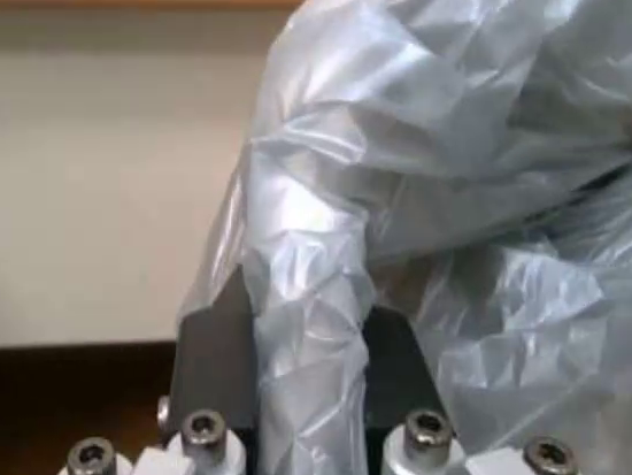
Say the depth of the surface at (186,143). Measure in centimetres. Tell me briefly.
Roughly 27.1 centimetres.
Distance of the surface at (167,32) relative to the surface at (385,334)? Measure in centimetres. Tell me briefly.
Around 17.1 centimetres, point to point.
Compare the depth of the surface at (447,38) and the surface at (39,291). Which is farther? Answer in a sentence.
It's the surface at (39,291).
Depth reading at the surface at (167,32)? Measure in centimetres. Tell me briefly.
Looks like 24.8 centimetres.
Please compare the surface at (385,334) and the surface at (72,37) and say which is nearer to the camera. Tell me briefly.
Going with the surface at (385,334).
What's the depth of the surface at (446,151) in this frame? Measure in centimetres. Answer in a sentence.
The depth is 13.2 centimetres.
